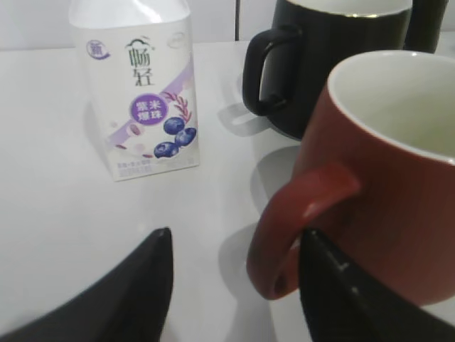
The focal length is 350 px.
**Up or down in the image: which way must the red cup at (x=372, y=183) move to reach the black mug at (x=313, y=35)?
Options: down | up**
up

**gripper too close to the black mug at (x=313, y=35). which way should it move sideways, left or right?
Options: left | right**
left

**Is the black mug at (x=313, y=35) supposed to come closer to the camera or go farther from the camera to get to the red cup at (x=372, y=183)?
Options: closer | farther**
closer

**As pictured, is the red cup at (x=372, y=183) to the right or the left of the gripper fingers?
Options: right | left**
right

